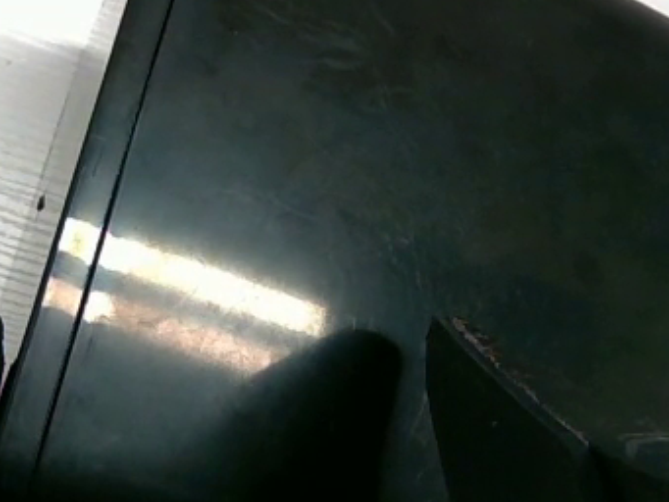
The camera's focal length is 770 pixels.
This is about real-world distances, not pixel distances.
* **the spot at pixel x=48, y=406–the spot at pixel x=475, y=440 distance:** 0.071 m
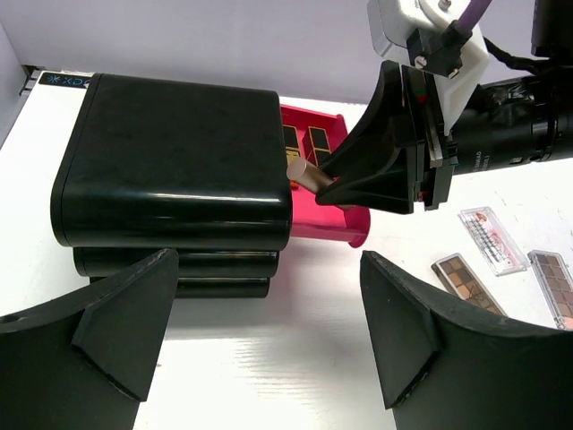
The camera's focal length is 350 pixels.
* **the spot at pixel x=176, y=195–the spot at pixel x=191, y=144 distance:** 0.057 m
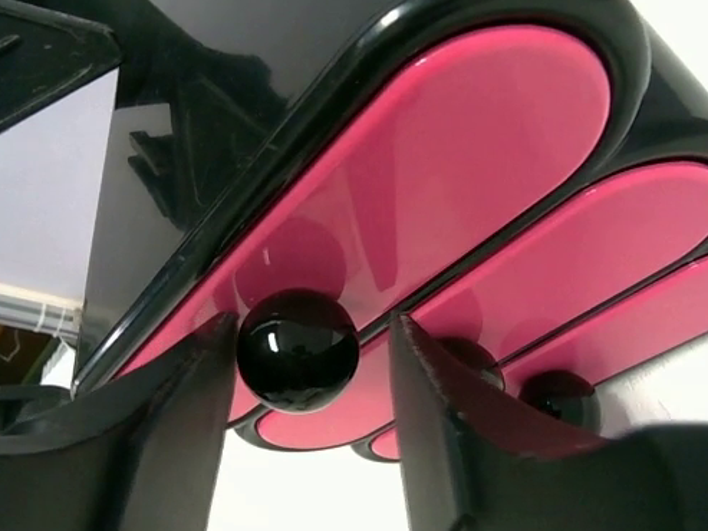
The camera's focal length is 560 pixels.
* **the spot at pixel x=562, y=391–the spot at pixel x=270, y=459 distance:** 0.257 m
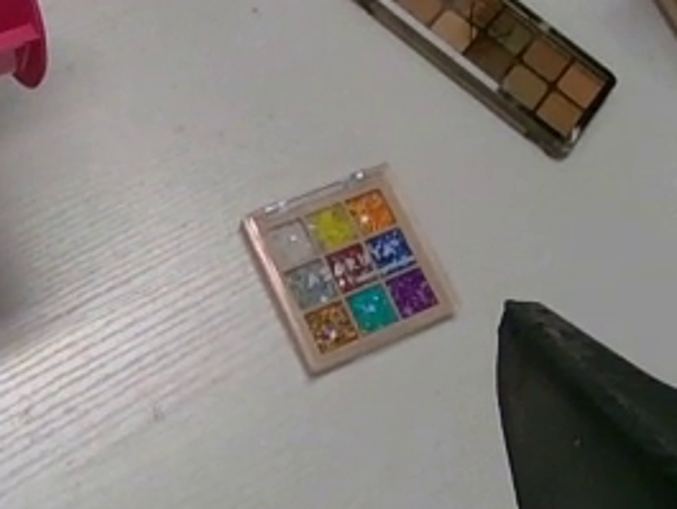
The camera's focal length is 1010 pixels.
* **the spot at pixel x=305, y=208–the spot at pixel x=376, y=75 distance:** 0.078 m
